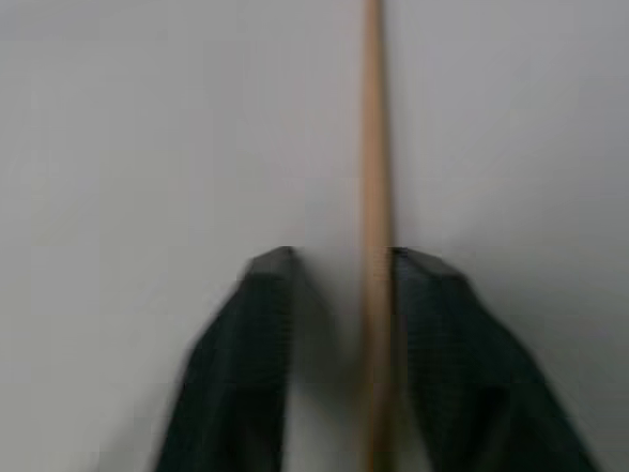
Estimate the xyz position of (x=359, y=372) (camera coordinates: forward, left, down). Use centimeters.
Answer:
(9.1, -1.0, 2.9)

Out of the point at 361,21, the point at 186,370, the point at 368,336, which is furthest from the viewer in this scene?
the point at 361,21

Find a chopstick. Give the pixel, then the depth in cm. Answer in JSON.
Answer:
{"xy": [373, 132], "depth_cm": 11.0}

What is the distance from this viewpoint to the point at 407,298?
0.081 meters

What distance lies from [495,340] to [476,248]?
0.039 m

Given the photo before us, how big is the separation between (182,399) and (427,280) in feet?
0.145

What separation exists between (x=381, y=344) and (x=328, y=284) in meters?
0.020

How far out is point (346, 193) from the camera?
0.107 metres

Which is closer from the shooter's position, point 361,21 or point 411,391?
point 411,391

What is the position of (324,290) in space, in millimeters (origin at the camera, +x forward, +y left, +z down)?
(98, -2, 13)

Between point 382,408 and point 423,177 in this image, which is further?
point 423,177

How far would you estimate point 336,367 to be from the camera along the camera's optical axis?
9.3 cm

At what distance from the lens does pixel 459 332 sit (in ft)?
0.215

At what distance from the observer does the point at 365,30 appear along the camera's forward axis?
0.125 meters

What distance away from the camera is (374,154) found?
0.353 ft

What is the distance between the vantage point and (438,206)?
105 millimetres

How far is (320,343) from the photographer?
0.094 metres
